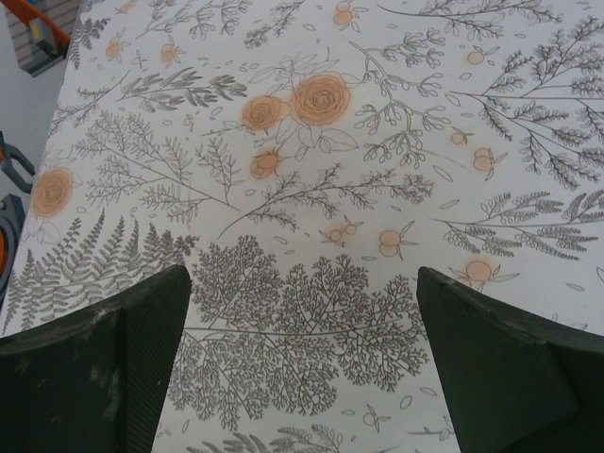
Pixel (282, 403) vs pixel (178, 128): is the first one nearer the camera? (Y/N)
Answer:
Y
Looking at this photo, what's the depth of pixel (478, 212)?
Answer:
around 19.8 cm
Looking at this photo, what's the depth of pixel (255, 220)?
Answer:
around 23.2 cm
